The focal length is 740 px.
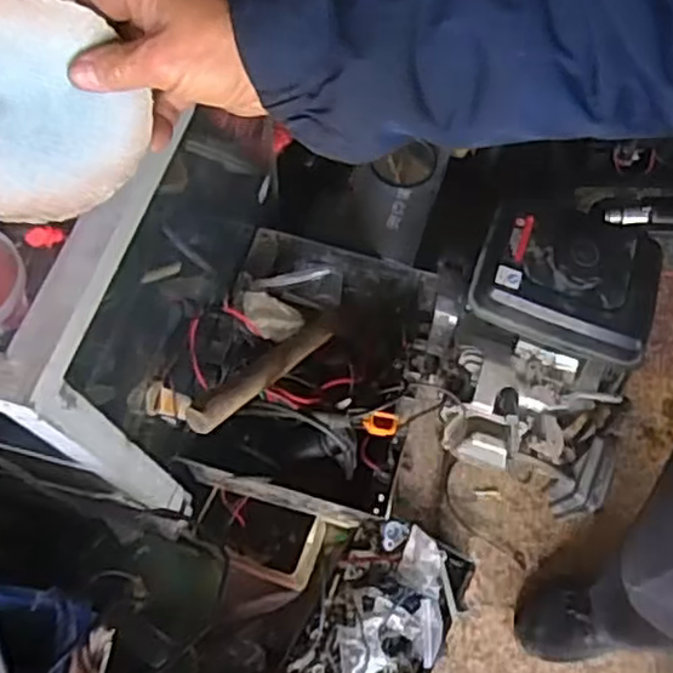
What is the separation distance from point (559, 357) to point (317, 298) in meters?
0.347

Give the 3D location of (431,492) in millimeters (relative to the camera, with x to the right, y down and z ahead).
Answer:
(158, 242, 1250)

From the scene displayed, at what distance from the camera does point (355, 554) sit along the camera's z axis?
120.5cm

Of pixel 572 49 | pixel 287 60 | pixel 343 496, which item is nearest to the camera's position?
pixel 572 49

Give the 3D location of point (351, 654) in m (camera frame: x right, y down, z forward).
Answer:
(0.028, 0.436, 1.155)

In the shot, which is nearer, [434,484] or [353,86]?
[353,86]

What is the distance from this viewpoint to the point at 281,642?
1.153 metres

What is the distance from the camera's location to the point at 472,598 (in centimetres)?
119.6

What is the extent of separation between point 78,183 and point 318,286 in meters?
0.617

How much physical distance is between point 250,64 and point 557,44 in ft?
0.501

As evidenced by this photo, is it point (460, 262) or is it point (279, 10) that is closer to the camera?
point (279, 10)

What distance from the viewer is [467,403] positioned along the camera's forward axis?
1028 mm

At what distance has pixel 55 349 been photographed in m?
0.499

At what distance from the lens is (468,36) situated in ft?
1.084

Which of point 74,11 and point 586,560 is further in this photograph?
point 586,560

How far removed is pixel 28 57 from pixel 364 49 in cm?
17.2

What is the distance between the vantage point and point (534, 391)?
1027 mm

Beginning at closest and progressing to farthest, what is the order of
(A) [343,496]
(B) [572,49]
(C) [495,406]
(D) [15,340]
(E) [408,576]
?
(B) [572,49]
(D) [15,340]
(A) [343,496]
(C) [495,406]
(E) [408,576]

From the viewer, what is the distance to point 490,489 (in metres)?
1.249

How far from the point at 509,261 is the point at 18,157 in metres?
0.710

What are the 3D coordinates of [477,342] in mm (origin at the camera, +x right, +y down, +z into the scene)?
(201, 4, 1048)

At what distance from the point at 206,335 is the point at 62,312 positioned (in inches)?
16.49

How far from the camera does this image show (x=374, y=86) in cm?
34.9
